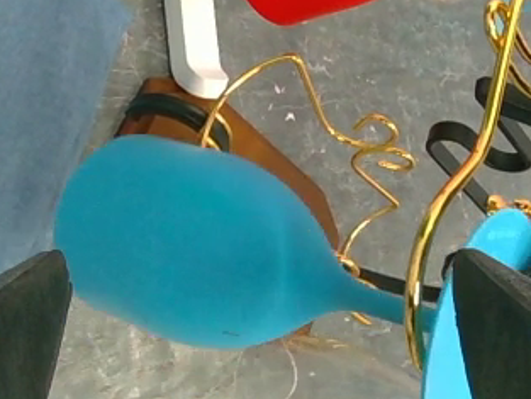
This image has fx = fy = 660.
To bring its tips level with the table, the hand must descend 26 cm.
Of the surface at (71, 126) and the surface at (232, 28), the surface at (71, 126) is higher.
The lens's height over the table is 37 cm.
